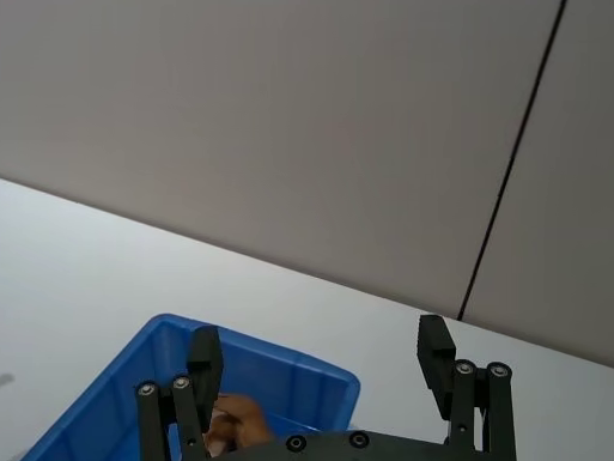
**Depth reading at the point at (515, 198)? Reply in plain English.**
17.1 in from the camera.

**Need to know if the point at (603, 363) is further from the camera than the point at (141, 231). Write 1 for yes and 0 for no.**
0

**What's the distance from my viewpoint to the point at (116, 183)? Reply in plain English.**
Somewhere near 24.7 in.

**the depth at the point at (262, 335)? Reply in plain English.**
I'd say 19.1 in.

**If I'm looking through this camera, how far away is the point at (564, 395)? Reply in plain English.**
About 17.4 in from the camera.

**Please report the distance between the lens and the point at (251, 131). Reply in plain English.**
I'd say 20.1 in.

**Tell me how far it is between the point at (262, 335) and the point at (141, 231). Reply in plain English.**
Close to 9.2 in.

